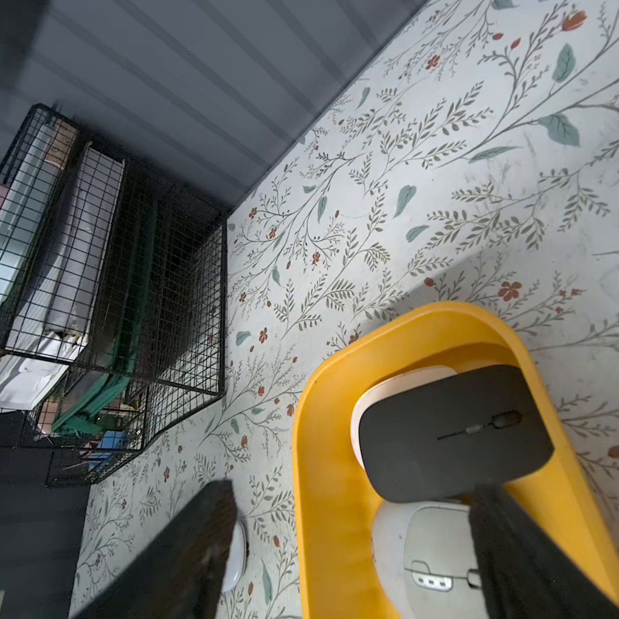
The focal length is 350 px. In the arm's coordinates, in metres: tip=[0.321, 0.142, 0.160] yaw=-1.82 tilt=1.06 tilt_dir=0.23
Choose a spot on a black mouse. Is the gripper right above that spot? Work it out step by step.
Black mouse: at (455, 435)
Going straight down, the gripper lands at: (525, 485)
Error right in the image ≈ -0.021 m
Error up in the image ≈ 0.023 m
Image right, in the arm's axes = (cos(yaw), sin(yaw)) = (cos(-1.82), sin(-1.82)) = (-0.247, -0.969)
Image up, in the arm's axes = (-sin(yaw), cos(yaw)) = (0.969, -0.247)
Move = error right * image right + error up * image up = -0.021 * (-0.247, -0.969) + 0.023 * (0.969, -0.247) = (0.027, 0.015) m
Target = tip + move = (0.321, 0.142) + (0.027, 0.015) = (0.348, 0.157) m
Distance to move = sqrt(0.027^2 + 0.015^2) = 0.031 m
Lined up (within 0.02 m)? 0.031 >= 0.02, so no
